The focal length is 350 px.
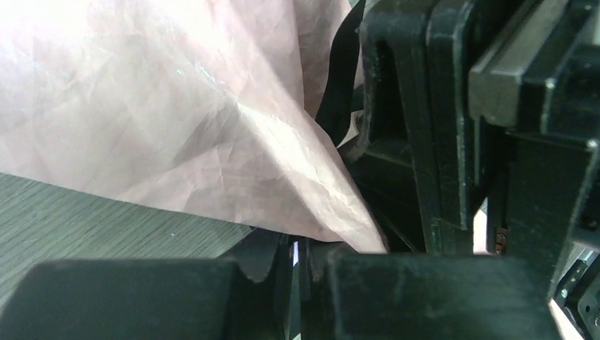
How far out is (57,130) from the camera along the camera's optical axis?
16.5cm

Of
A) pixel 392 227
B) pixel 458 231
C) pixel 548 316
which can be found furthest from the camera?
pixel 392 227

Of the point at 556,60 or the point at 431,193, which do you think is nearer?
the point at 556,60

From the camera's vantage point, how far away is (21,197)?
6.48 inches

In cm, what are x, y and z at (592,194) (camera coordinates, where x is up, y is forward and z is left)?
(-0.5, 6.5, -5.6)

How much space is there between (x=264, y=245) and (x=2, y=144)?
0.150 m

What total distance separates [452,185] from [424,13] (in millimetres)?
34

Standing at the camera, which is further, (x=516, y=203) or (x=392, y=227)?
(x=392, y=227)

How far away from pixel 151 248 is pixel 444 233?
156 millimetres

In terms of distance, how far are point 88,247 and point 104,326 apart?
0.571 feet

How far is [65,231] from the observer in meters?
0.172

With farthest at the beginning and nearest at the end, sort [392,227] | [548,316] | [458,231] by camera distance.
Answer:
1. [392,227]
2. [458,231]
3. [548,316]

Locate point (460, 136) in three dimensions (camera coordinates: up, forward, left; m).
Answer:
(0.006, 0.058, -0.027)

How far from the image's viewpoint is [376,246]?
97mm

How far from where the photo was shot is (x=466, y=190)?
6.8 centimetres

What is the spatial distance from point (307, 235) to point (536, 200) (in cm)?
5.6

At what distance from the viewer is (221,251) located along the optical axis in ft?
0.658

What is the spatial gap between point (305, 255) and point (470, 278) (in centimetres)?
5.6

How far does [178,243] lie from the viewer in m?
0.192

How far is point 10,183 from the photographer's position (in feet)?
0.534

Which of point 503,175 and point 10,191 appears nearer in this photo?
point 503,175

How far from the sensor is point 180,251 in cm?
19.3

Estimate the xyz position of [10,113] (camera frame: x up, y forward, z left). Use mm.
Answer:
(26, 158, 135)
